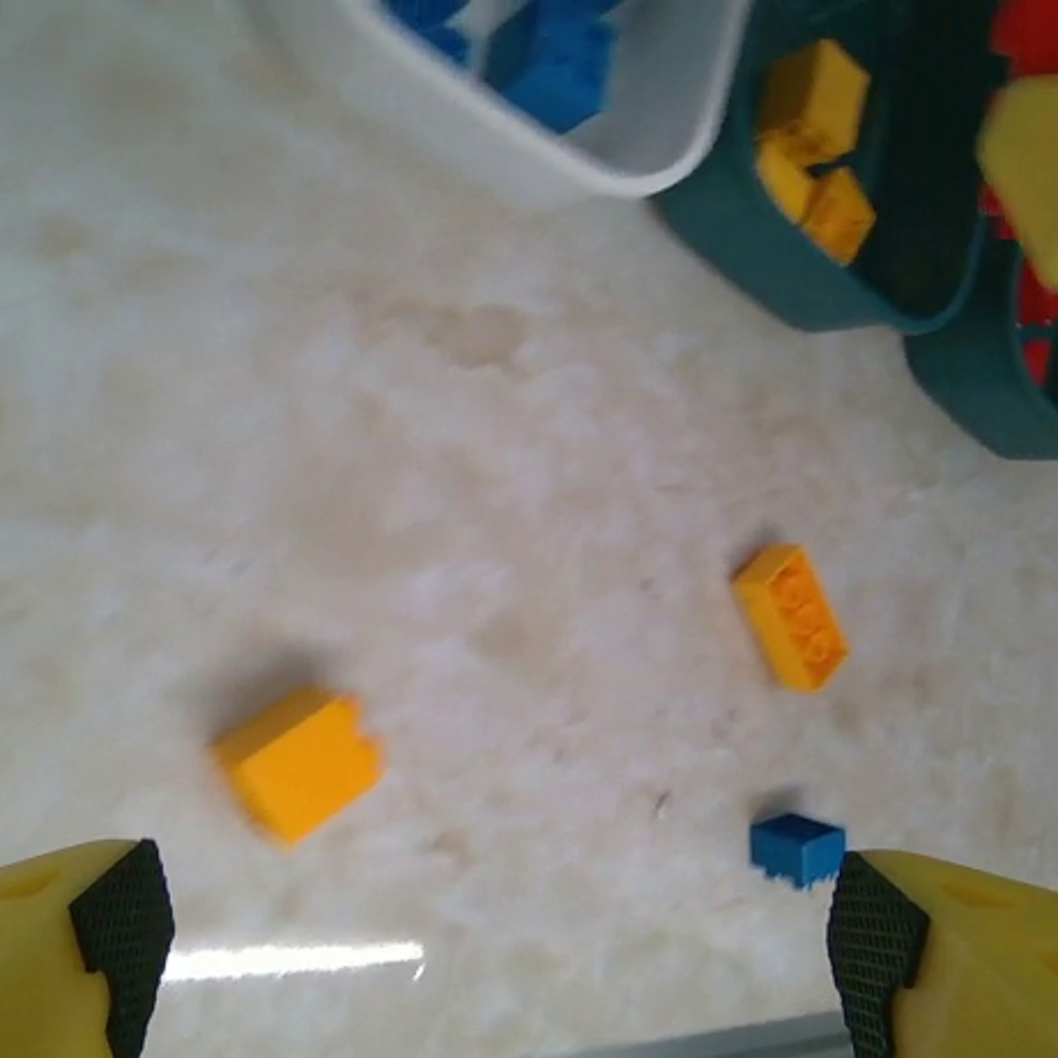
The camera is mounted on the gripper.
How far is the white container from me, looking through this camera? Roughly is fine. 33 centimeters
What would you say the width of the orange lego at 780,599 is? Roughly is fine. 4 centimeters
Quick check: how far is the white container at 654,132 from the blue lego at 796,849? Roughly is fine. 31 centimeters
